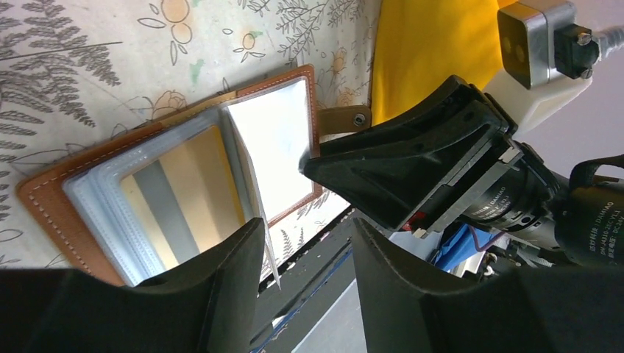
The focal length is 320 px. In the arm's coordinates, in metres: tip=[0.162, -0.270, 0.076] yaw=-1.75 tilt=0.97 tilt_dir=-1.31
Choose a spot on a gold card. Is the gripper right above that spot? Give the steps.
Gold card: pixel (199, 180)
Where the gripper would land: (223, 179)
Error right in the picture: about -0.015 m
Error up in the picture: about 0.006 m
Picture right, in the arm's axes = (cos(yaw), sin(yaw)) = (cos(-1.75), sin(-1.75)) = (-0.178, -0.984)
Picture up, in the arm's axes = (-sin(yaw), cos(yaw)) = (0.984, -0.178)
Move = error right * picture right + error up * picture up = -0.015 * (-0.178, -0.984) + 0.006 * (0.984, -0.178) = (0.009, 0.014) m
Goal = tip + move = (0.162, -0.270) + (0.009, 0.014) = (0.171, -0.256) m
Distance to move = sqrt(0.009^2 + 0.014^2) = 0.017 m
Lined up (within 0.02 m)? 0.017 < 0.02, so yes
